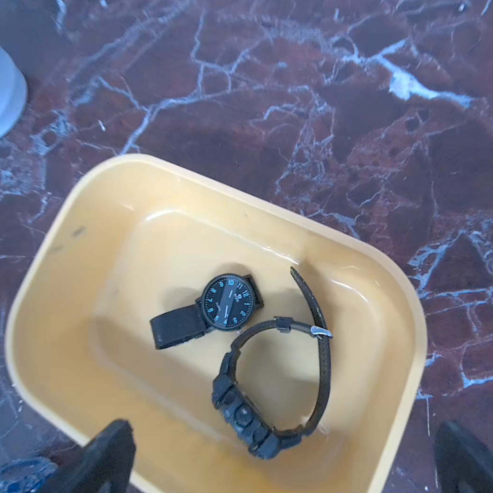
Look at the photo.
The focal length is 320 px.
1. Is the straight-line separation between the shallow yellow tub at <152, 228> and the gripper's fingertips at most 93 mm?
nope
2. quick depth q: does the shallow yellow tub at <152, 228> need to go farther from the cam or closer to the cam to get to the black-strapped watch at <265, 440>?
closer
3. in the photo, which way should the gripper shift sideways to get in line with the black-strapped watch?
left
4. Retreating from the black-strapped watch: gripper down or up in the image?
up
